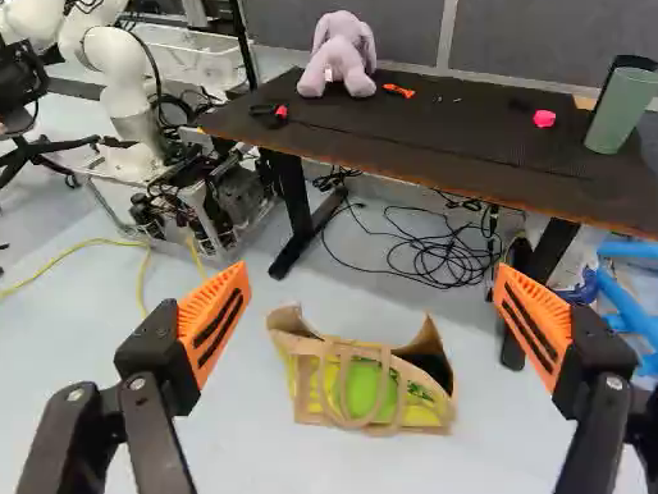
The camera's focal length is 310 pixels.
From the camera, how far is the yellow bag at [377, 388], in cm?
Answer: 78.4 centimeters from the camera.
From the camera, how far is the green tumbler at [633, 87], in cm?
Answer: 60.2 centimeters from the camera.
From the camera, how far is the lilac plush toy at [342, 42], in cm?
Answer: 90.8 centimeters from the camera.
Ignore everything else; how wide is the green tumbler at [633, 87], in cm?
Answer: The green tumbler at [633, 87]: about 8.3 centimeters.
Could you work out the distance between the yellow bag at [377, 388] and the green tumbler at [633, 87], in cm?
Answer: I'd say 88.9 centimeters.
